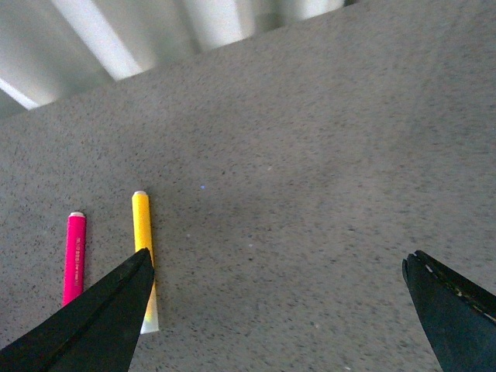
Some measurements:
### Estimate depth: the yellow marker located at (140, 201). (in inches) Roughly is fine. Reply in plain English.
About 12 inches from the camera.

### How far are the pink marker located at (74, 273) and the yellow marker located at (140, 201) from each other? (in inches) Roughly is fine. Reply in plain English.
Looks like 4 inches.

